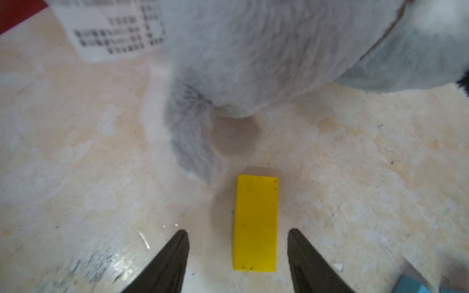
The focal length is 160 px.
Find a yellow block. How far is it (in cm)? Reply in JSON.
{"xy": [254, 237], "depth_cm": 11.6}
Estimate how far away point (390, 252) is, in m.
0.14
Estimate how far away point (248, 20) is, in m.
0.06
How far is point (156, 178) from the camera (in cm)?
12.9
